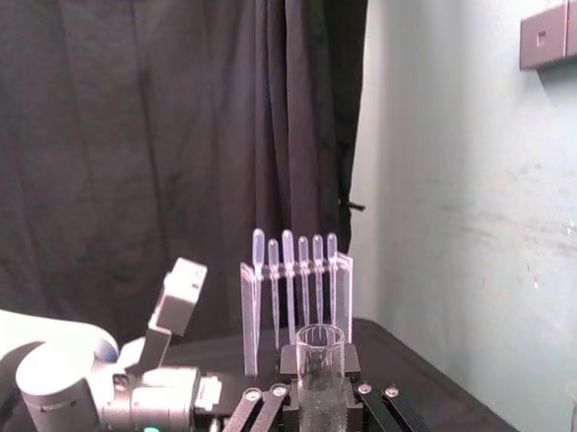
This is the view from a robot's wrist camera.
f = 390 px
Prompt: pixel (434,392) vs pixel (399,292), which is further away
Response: pixel (399,292)

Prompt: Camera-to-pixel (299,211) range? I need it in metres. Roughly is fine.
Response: 1.0 meters

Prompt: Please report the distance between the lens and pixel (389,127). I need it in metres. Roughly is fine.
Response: 1.2 meters

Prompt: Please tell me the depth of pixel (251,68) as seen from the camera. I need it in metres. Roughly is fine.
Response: 1.1 meters

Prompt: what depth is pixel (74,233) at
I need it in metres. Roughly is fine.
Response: 1.2 meters

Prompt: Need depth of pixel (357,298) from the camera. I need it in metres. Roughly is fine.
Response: 1.5 meters

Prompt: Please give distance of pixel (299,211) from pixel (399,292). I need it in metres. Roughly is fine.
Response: 0.5 meters

